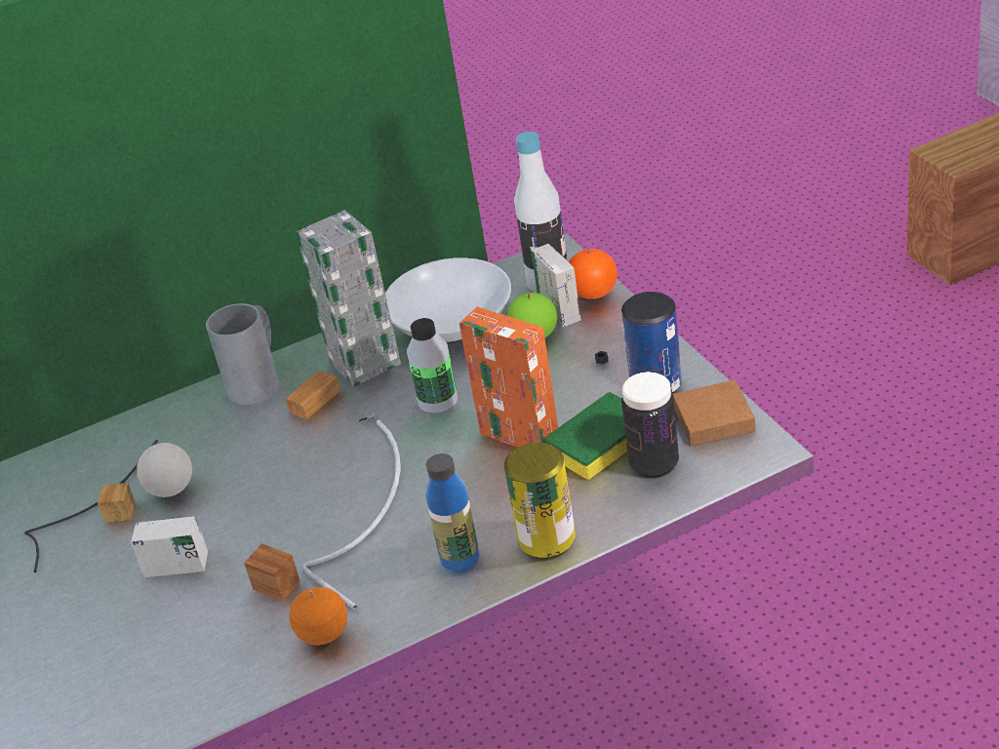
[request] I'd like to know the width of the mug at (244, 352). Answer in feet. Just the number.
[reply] 0.2
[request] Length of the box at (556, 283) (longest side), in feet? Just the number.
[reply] 0.4
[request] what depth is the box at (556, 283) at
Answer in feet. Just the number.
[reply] 6.8
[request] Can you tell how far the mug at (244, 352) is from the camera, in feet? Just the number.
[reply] 6.7
